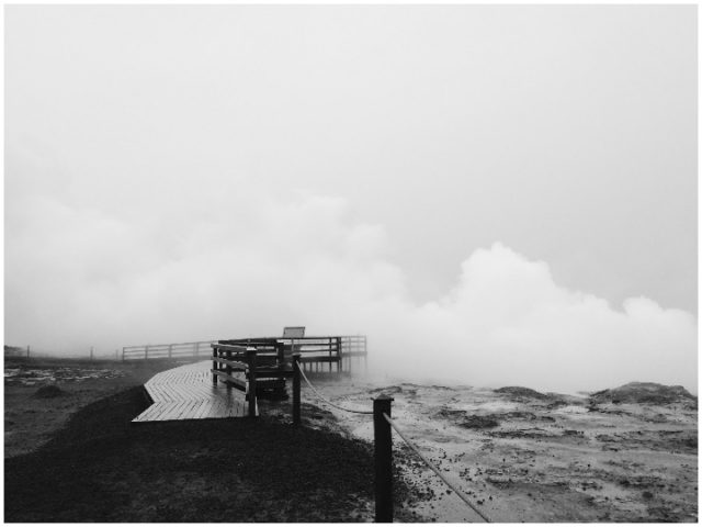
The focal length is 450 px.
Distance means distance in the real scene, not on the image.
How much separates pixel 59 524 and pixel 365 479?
414 cm

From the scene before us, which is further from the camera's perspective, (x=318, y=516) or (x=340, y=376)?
(x=340, y=376)

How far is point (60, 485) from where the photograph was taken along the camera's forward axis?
20.4ft

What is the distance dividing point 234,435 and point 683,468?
9515mm

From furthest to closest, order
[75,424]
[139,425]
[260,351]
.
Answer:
[260,351] → [75,424] → [139,425]

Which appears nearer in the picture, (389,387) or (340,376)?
(389,387)

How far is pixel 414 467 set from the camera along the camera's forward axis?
8.44 meters

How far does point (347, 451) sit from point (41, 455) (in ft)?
17.9

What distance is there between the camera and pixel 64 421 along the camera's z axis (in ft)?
40.8

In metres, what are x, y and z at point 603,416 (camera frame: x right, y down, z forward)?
(8.85, 5.36, 15.65)

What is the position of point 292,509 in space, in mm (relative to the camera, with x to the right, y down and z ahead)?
(-766, 3213, 5832)

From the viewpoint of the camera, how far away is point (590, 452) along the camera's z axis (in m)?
10.6

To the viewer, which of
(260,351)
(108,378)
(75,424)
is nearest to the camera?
(75,424)

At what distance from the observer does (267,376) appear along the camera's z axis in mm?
13047

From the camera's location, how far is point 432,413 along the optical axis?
15.8 meters

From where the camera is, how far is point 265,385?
13742mm

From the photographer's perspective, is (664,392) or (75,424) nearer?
(75,424)

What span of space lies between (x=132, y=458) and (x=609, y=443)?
1137 centimetres

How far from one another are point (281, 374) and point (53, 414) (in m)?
7.08

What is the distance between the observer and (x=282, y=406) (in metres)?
13.1

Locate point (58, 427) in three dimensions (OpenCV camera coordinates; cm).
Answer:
(-760, 426, 1162)

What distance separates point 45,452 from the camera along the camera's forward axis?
26.5 ft

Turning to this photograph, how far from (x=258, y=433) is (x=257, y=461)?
1.66 meters
